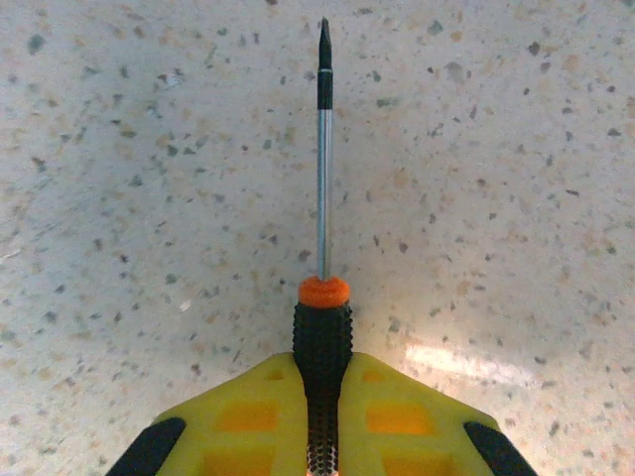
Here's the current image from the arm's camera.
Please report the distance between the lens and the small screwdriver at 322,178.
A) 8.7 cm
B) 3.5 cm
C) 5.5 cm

A

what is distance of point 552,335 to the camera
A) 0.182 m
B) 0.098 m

B

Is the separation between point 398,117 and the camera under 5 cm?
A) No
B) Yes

A

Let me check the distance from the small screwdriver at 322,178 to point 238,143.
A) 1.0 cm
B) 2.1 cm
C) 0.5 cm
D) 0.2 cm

B

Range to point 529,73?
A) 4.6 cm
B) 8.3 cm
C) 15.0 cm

B

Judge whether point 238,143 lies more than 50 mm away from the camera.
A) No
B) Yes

B

